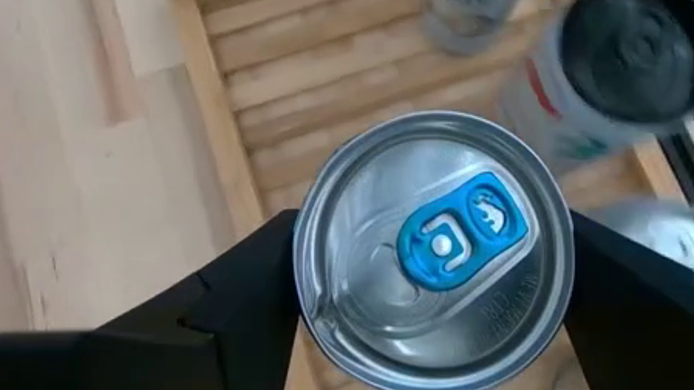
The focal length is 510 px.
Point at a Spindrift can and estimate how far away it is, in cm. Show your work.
Location: (617, 76)
Opposite edges: (558, 21), (668, 132)
Size in pixels = √((668 − 558)² + (132 − 21)²) = 156 px
True size ≈ 5.1 cm
Distance from the camera = focal length × true size / size in pixels = 510 × 5.1 / 156 = 16.7 cm
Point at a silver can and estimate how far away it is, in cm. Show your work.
Location: (436, 248)
Opposite edges: (294, 254), (572, 254)
Size in pixels = 572 − 294 = 278 px
True size ≈ 5.0 cm
Distance from the camera = focal length × true size / size in pixels = 510 × 5.0 / 278 = 9.2 cm
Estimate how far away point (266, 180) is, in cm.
30.8
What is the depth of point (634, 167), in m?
0.314
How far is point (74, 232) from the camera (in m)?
0.299
